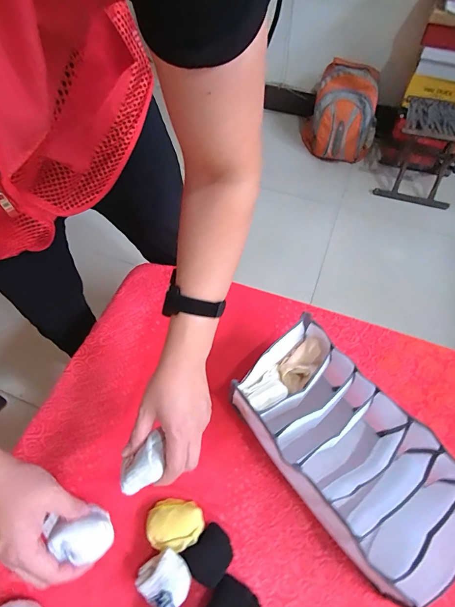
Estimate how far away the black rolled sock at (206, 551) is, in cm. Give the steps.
Edge pixels: (228, 537), (191, 575)
Real size ≈ 7.6 cm
Size in pixels = √((228 − 191)² + (575 − 537)²) = 53 px
Focal length ≈ 340 px
Depth = focal length × real size / size in pixels = 340 × 7.6 / 53 = 48.8 cm
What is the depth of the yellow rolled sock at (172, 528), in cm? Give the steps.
Edge pixels: (145, 524), (205, 524)
Real size ≈ 9.0 cm
Size in pixels = 205 − 145 = 60 px
Depth = focal length × real size / size in pixels = 340 × 9.0 / 60 = 51.0 cm
